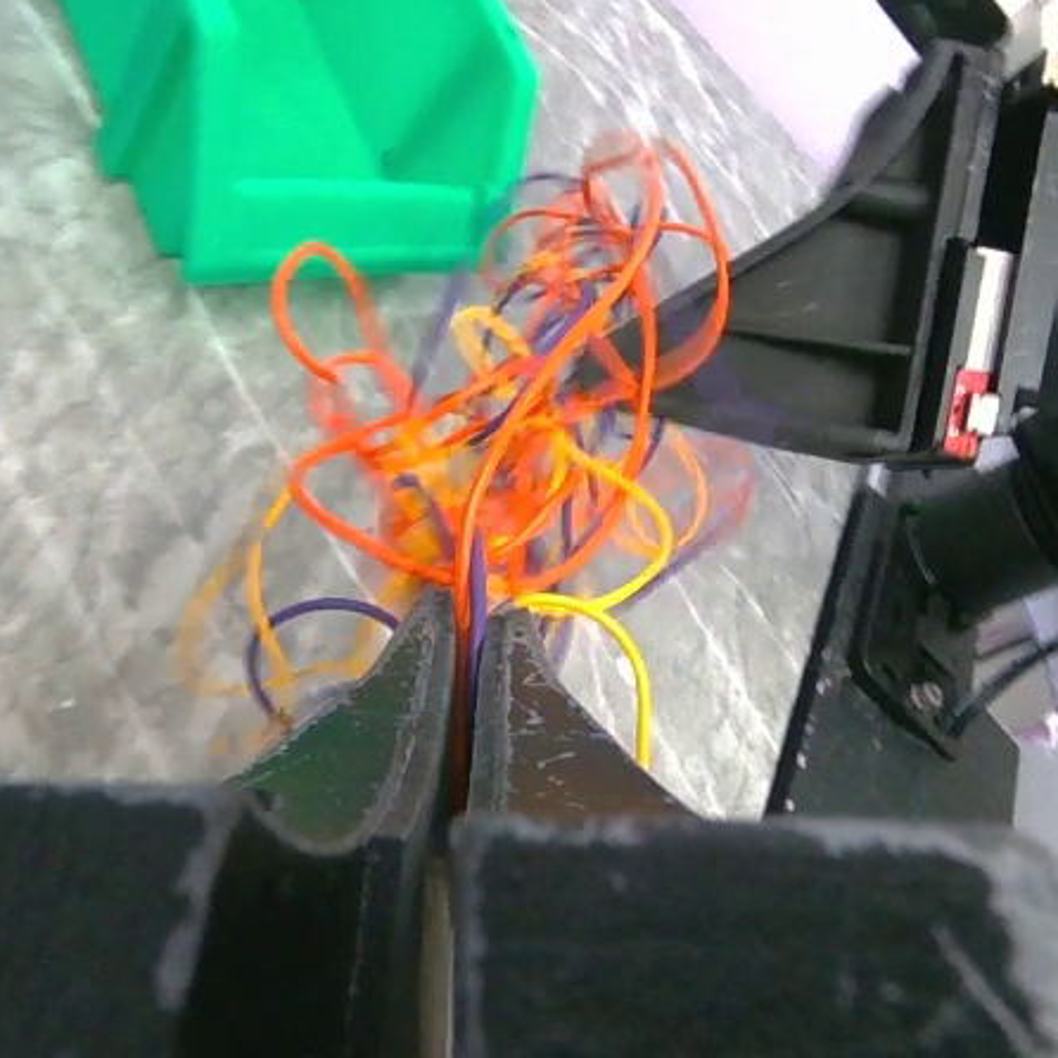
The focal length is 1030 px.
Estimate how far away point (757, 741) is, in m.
0.38
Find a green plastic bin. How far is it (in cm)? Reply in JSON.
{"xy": [307, 60], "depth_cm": 38.9}
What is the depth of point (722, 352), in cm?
26.0
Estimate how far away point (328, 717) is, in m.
0.10
